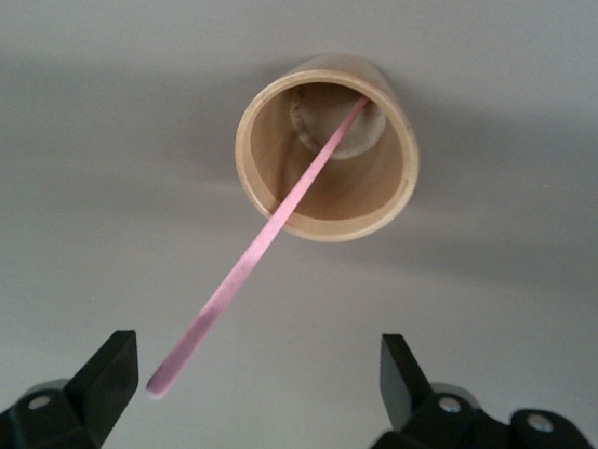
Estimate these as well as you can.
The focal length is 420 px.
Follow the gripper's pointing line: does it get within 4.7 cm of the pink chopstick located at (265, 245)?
Yes
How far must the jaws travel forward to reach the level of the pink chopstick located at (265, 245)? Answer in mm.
Around 14 mm forward.
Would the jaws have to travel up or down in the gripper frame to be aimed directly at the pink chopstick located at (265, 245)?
It's up.
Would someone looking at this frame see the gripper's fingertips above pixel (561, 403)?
Yes.
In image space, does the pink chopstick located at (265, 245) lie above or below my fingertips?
In the photo, the pink chopstick located at (265, 245) is above the fingertips.
